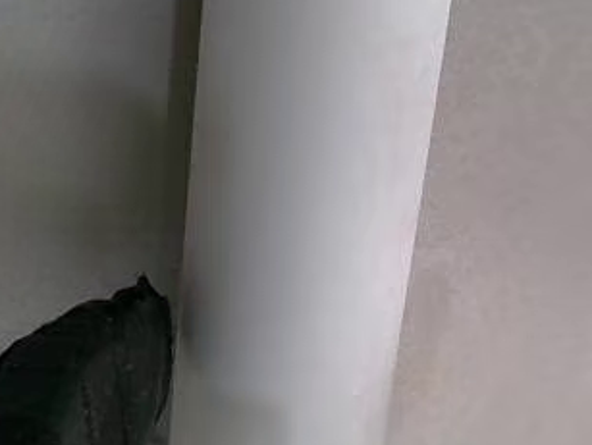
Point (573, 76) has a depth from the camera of 15.9 centimetres.
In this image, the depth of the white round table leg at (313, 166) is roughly 9.4 centimetres.
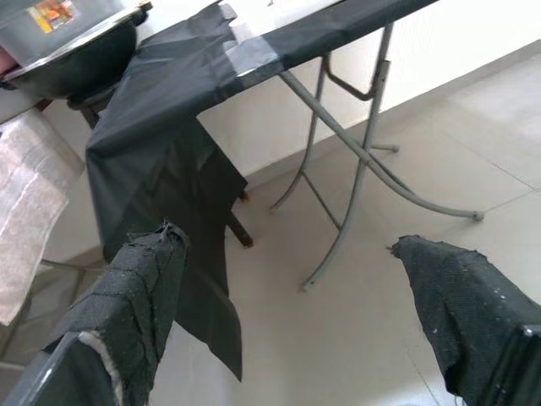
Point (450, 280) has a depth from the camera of 7.7 centimetres.
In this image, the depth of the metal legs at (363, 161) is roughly 83.9 centimetres.
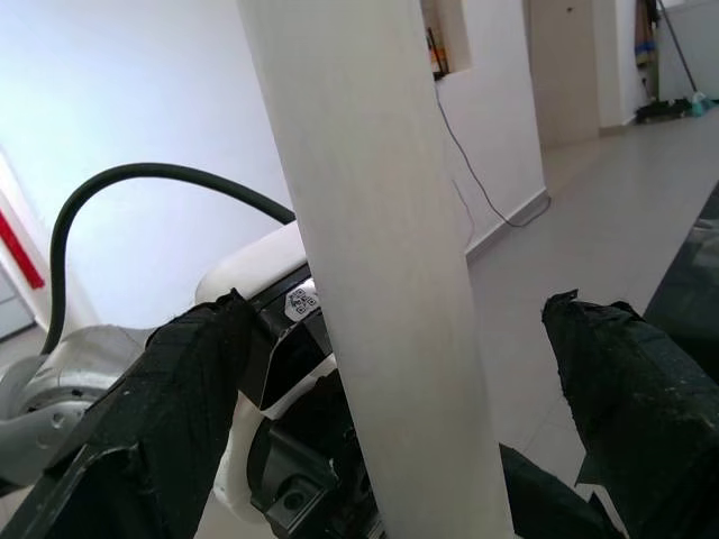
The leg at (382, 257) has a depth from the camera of 7.7 centimetres.
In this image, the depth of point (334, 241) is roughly 7.8 centimetres.
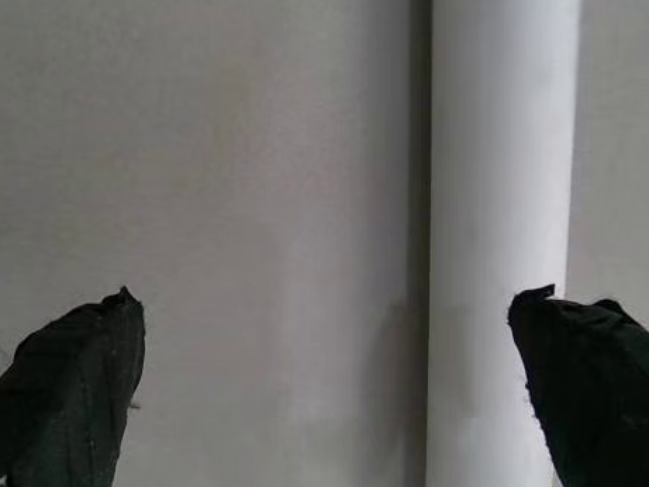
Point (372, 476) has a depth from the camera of 17.0 centimetres.
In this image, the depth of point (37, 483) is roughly 6.0 centimetres.
